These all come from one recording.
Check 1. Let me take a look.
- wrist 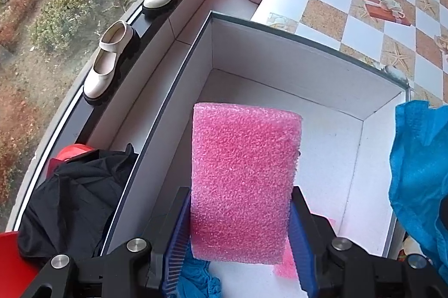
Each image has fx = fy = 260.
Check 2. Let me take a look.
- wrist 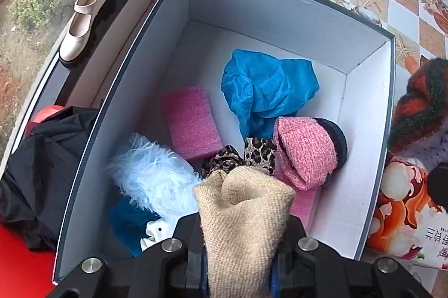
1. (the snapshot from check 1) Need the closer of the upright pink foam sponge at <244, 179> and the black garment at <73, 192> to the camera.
upright pink foam sponge
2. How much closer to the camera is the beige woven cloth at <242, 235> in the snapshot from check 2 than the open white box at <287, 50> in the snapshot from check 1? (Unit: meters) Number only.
0.161
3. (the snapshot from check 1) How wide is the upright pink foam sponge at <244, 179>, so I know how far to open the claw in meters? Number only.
0.042
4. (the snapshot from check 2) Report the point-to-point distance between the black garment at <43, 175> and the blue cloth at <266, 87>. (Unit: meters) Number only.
0.419
